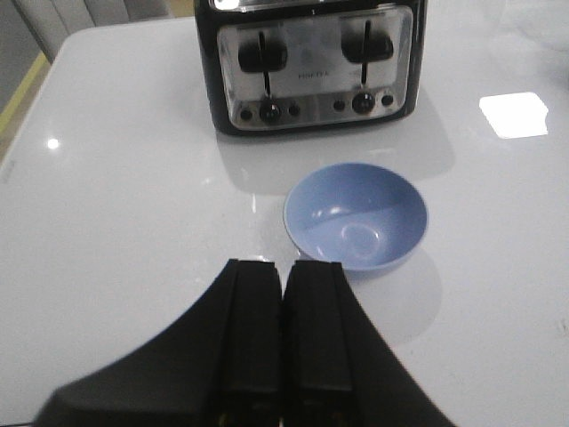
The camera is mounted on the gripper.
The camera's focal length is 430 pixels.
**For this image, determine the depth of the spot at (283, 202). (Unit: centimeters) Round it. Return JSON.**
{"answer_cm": 50}

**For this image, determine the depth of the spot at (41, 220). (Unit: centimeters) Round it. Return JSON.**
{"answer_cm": 51}

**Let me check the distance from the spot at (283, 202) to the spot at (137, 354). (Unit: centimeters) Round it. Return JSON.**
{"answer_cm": 43}

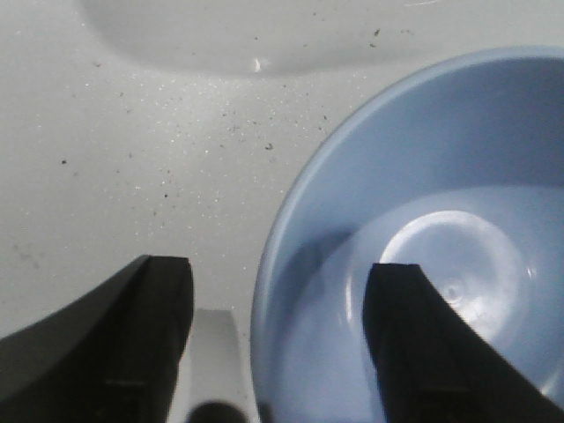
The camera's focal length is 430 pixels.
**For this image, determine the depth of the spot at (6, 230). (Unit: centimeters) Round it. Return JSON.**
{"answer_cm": 16}

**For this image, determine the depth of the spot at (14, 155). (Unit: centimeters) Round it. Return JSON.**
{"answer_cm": 17}

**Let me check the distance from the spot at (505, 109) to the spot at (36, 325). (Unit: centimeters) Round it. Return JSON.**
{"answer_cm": 13}

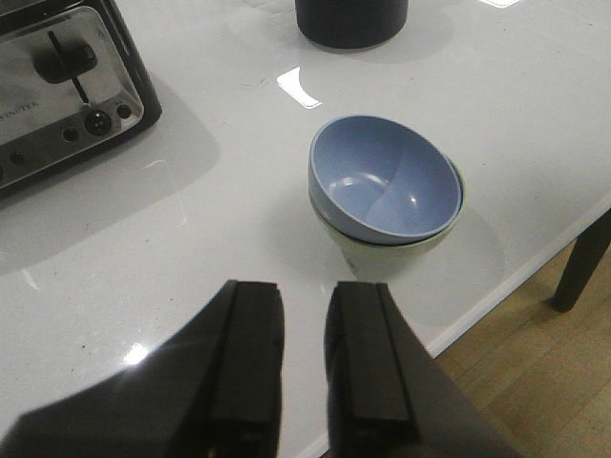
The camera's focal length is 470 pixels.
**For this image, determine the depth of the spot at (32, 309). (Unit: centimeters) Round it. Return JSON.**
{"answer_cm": 42}

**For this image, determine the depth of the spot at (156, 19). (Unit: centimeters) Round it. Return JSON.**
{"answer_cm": 75}

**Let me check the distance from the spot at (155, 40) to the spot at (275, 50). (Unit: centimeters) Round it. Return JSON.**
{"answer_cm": 19}

